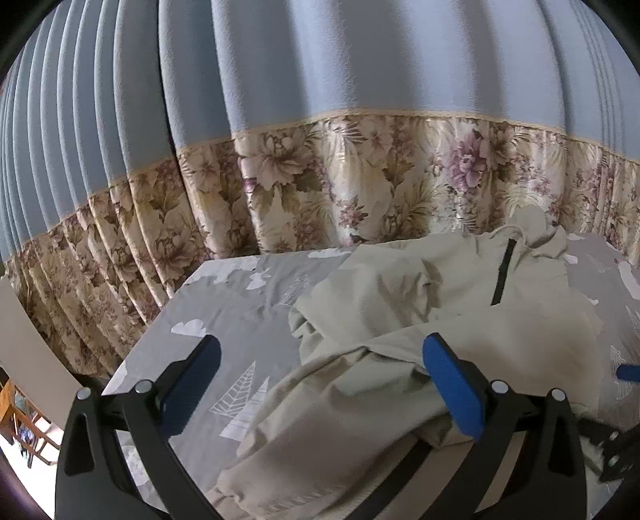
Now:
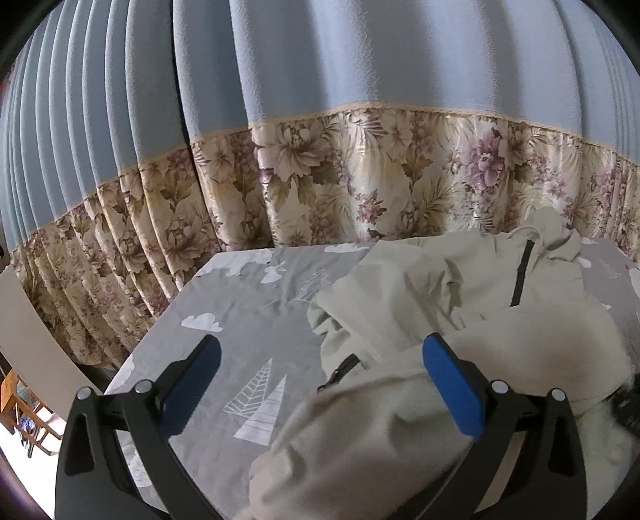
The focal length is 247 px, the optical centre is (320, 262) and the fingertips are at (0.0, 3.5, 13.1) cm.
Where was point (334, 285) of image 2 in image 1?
[313, 290]
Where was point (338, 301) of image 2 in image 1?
[314, 305]
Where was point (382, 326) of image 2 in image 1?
[353, 328]
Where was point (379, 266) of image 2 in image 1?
[356, 270]
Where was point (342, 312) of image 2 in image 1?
[317, 315]
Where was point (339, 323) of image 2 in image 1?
[313, 327]
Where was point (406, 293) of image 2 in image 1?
[378, 296]
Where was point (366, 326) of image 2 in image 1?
[337, 329]
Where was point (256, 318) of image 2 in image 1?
[242, 323]
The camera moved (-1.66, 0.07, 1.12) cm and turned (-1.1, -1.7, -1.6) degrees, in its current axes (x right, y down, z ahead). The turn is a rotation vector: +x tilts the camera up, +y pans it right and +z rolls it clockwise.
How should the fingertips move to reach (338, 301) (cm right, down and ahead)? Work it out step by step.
Match in image 1: (314, 305)
Lens distortion: small
With the camera's turn undone = (314, 305) rotated by (1.1, 1.7, 1.6) degrees = (320, 300)
Shift in x = 320 - 338 = -18 px
Pixels from centre = 320 - 320 = 0 px
Depth = (focal length * move right - pixels from centre * move ahead) / shift = (247 * (-1.66) - 0 * 1.12) / (-18) = (-410.02 - 0) / (-18) = -410.02 / (-18) = 22.8 cm
Right of the camera = (x - centre x) * depth / focal length = (338 - 320) * 22.8 / 247 = 1.7 cm
Down from the camera = (y - centre y) * depth / focal length = (301 - 262) * 22.8 / 247 = 3.6 cm
From the fingertips = (right, down, depth) - fingertips = (1.7, 3.6, 22.8) - (0.0, 3.5, 13.1) = (1.7, 0.1, 9.7) cm
Between the fingers? no
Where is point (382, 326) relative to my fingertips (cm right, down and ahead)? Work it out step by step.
Match in image 1: (353, 328)
Lens distortion: too large to triangulate
Depth: about 18.2 cm
Right of the camera: about 4.8 cm
Down from the camera: about 5.0 cm
From the fingertips = (right, down, depth) - fingertips = (4.8, 5.0, 18.2) - (0.0, 3.5, 13.1) = (4.8, 1.5, 5.1) cm
Between the fingers? no
